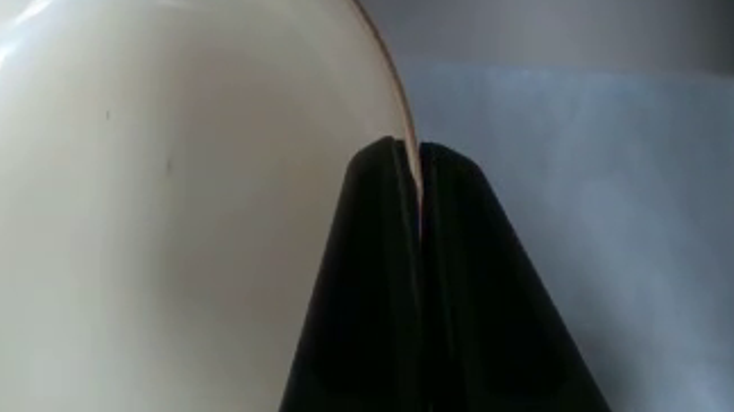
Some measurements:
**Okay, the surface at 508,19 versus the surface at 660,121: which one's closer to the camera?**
the surface at 508,19

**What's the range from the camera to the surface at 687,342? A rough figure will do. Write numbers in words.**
seventy-three centimetres

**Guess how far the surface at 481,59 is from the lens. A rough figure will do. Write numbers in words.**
sixty-four centimetres

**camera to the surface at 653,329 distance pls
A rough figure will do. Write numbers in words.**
seventy-four centimetres

